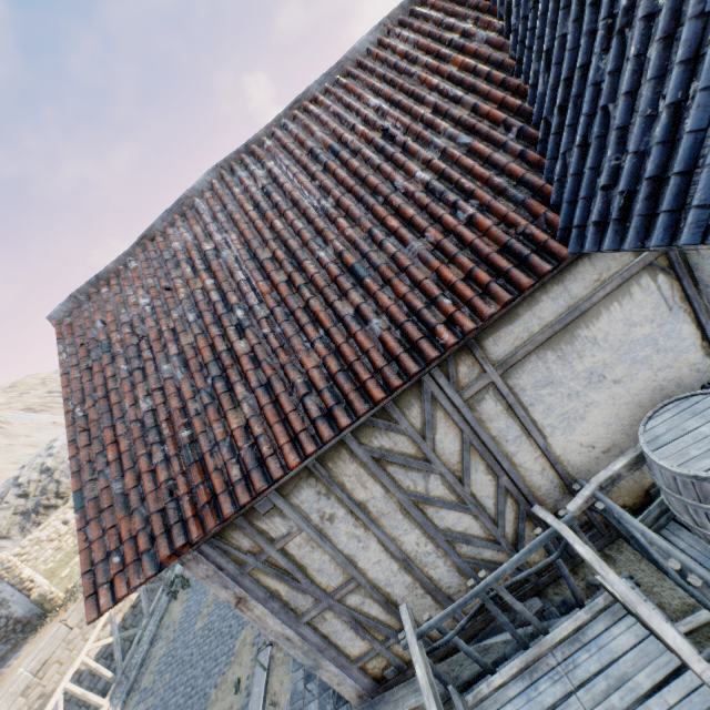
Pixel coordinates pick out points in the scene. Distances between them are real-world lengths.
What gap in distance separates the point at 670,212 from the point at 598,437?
2262 millimetres

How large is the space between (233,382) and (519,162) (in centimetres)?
347

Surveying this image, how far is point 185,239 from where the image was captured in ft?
15.8

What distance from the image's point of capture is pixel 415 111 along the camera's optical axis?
4043 millimetres

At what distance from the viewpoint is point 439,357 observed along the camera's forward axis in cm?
300

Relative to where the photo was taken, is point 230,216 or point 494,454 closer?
point 494,454

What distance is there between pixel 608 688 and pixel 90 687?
18.0m

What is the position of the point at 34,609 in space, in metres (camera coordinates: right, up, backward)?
(-13.66, -10.87, -15.16)

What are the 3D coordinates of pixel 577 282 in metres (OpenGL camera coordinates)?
(1.91, 0.62, -3.05)

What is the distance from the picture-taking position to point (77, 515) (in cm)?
376

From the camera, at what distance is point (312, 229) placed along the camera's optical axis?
4.04 meters

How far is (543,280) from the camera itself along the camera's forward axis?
2.97 metres

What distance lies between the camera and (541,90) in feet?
10.6

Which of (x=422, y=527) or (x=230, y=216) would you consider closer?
(x=422, y=527)

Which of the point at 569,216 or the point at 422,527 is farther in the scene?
the point at 422,527

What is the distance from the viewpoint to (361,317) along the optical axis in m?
3.36

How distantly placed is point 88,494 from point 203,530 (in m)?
1.63

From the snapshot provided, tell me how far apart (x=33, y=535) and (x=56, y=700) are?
13.1 m

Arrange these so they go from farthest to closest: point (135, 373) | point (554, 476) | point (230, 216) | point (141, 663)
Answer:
point (141, 663)
point (230, 216)
point (135, 373)
point (554, 476)

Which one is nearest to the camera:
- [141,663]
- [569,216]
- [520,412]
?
[569,216]

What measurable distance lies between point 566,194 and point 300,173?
3041 mm

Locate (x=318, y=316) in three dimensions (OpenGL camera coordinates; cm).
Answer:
(-35, 38, -349)

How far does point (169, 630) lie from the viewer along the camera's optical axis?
8.09 meters
